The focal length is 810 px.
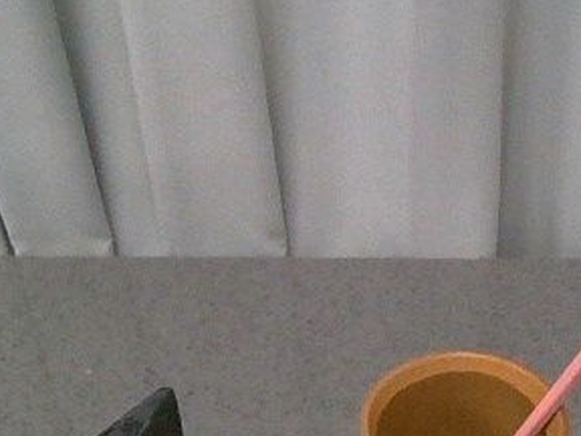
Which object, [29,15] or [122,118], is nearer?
[29,15]

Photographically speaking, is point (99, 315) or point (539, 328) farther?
point (99, 315)

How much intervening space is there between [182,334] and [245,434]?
115 millimetres

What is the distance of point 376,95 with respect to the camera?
584 mm

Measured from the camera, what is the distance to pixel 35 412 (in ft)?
1.730

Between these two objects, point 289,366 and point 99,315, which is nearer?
point 289,366

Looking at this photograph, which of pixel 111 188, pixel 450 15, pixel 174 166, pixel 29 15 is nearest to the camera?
pixel 450 15

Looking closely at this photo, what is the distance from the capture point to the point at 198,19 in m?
0.560

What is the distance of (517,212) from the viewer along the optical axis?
64.4 centimetres

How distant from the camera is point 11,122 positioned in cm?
62.0

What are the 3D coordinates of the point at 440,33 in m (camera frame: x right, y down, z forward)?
(0.103, -0.127, 0.543)

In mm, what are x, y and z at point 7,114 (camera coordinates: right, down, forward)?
(-199, -74, 615)

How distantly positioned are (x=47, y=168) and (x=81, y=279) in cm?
8.8

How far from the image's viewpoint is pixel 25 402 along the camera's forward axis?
53.8 cm

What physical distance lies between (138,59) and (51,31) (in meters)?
0.066

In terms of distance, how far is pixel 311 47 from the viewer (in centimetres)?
59.0

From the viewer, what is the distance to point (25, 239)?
2.244 ft

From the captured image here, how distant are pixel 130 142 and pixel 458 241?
10.44 inches

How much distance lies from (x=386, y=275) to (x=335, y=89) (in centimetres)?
14.6

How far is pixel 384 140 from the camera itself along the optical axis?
59.9 centimetres

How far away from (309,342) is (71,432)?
0.518ft

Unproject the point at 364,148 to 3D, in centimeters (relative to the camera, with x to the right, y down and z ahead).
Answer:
(5.7, -5.3, 61.0)

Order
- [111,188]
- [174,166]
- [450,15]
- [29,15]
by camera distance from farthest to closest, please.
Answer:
[111,188] > [174,166] > [29,15] > [450,15]
